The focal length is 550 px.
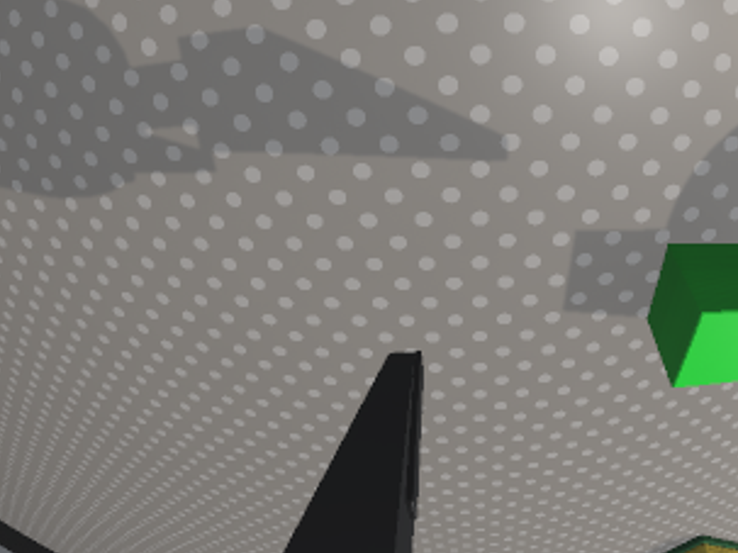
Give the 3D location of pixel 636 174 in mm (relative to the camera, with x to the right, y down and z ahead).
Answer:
(70, -26, 130)

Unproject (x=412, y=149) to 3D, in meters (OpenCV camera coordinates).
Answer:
(0.011, -0.032, 0.136)

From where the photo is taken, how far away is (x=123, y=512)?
0.327 metres

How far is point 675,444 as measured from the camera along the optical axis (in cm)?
20.9

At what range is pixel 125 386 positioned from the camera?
22.3 cm

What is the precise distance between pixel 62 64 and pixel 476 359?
0.158 m

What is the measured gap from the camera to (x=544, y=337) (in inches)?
6.79

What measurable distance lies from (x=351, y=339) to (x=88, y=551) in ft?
1.362

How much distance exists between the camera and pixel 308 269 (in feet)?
0.544

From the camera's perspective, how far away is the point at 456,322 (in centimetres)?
17.2

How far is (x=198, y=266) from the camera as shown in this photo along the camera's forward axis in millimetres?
172

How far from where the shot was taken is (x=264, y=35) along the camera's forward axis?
0.399 ft

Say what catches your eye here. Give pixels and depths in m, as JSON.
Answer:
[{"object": "cube", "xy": [717, 313], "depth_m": 0.119}]
